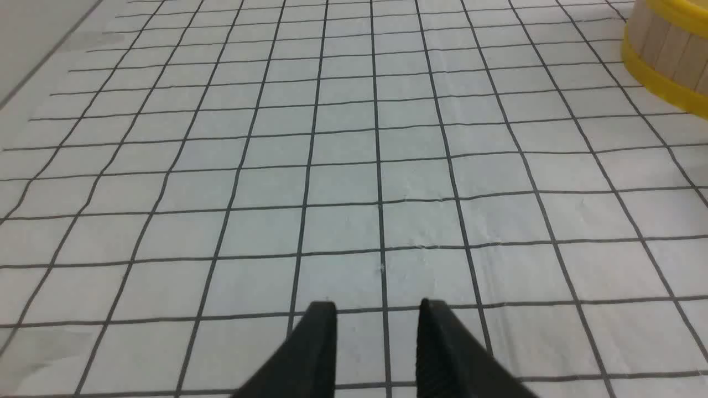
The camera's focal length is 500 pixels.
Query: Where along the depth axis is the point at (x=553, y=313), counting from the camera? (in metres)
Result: 0.252 m, roughly.
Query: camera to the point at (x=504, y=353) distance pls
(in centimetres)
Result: The depth is 23.8 cm.
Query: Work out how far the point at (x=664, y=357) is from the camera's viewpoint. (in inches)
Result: Maybe 9.1 in.
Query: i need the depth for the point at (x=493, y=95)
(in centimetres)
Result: It's 39.9 cm away.
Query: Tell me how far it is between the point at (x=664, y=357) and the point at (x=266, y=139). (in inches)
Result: I'd say 11.1 in.
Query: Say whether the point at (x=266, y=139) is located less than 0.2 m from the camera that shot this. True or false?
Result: false
